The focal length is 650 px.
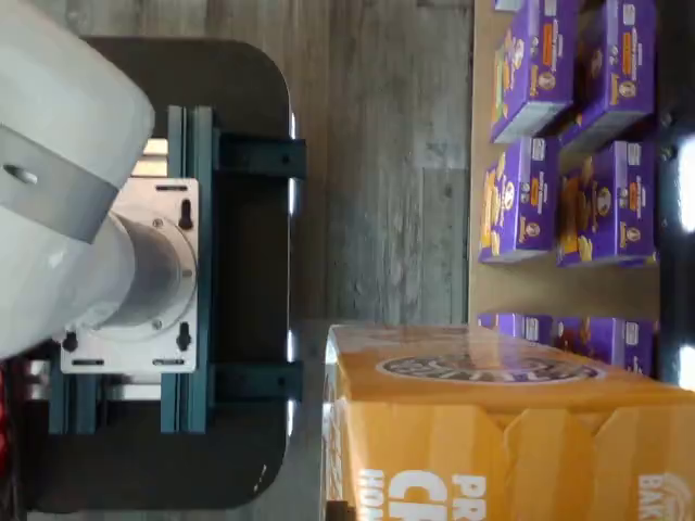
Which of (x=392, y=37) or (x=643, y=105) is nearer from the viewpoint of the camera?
(x=643, y=105)

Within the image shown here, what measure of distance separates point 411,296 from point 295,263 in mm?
194

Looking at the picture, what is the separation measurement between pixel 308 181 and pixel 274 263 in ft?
1.22

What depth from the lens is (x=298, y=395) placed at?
687 mm

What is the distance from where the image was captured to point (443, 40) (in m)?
1.09

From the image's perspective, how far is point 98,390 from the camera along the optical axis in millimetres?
666

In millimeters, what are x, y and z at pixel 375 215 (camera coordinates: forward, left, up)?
(1061, -30, 92)

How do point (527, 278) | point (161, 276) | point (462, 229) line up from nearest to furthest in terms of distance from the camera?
1. point (161, 276)
2. point (527, 278)
3. point (462, 229)

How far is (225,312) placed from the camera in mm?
712

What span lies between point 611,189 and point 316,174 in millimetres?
461

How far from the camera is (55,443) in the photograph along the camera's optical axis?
0.69 metres

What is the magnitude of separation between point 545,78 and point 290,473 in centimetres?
68.2

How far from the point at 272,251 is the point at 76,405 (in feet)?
0.82

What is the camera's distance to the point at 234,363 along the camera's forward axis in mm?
674

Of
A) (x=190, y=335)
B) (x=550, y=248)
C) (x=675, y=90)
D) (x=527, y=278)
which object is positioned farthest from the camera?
(x=527, y=278)

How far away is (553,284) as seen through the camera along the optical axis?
984 mm

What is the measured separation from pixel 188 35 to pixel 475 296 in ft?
2.05

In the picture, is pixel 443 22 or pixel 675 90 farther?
pixel 443 22

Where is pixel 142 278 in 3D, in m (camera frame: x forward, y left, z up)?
(0.536, 0.175, -0.005)

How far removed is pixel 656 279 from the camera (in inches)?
39.01

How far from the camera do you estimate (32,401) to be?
69.2 cm

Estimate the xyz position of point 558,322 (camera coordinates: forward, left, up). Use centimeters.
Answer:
(96.5, -29.7, -7.4)

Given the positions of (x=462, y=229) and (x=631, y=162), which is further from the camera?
(x=462, y=229)
